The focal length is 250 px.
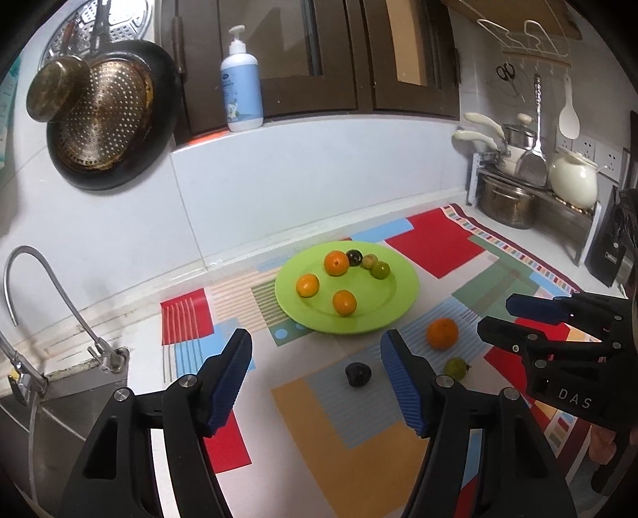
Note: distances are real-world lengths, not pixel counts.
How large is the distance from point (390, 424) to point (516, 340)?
0.513 feet

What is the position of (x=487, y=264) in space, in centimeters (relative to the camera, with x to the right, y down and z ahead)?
(33.0, -1.1, 39.0)

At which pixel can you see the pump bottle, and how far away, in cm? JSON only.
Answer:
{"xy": [241, 86], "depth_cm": 27.6}

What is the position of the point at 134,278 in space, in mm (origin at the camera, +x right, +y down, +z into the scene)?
(-314, 13, 339)

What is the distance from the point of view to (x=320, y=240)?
459mm

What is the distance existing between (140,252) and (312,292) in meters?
0.290

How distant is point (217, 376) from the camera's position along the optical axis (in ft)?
0.256

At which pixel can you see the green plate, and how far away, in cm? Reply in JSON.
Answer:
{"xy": [403, 295], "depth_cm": 33.5}

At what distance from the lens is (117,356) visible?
11.46 inches

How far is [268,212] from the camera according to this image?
40.2 cm

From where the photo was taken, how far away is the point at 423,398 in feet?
0.220

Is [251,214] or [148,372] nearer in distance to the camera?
[148,372]

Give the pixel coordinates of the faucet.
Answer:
[69, 302]

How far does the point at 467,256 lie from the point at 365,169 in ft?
0.872

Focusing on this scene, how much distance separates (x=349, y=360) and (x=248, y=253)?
254 millimetres

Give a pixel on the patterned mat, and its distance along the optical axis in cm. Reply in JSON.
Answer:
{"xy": [359, 438], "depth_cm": 19.6}

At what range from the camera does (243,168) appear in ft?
1.127

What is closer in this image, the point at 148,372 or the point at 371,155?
the point at 148,372

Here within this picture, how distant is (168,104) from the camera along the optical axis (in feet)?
0.732

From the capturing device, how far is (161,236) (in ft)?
1.092

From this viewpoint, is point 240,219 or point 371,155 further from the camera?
point 371,155
